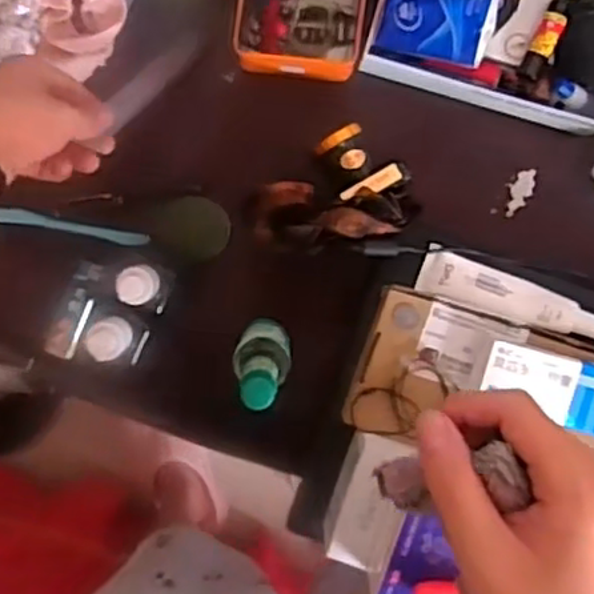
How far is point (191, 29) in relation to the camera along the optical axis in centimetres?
64.1

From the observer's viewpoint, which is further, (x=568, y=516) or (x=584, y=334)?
(x=584, y=334)

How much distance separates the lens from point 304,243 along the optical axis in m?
0.632

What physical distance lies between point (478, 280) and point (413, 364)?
8.0 centimetres

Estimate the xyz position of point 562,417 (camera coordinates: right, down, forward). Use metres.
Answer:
(0.190, 0.086, 0.609)

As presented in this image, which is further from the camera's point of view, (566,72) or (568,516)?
(566,72)

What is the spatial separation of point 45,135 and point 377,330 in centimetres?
28.1

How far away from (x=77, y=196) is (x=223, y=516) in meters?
0.857

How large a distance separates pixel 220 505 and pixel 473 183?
0.892m

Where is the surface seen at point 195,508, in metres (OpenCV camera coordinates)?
(-0.159, 0.324, 1.280)

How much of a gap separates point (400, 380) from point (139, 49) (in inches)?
12.98

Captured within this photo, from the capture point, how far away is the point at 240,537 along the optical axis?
1394 millimetres

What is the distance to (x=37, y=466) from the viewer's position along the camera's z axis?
127.9 centimetres

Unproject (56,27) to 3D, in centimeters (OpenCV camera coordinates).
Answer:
(-18.0, -20.2, 60.3)

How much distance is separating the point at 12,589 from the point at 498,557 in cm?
90.8

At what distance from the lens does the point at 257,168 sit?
0.672 meters

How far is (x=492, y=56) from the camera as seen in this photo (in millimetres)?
607

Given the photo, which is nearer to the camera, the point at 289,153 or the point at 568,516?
the point at 568,516

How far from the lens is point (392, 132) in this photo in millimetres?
657

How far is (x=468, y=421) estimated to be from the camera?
1.149 ft

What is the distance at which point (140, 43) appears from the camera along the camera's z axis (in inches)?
25.45
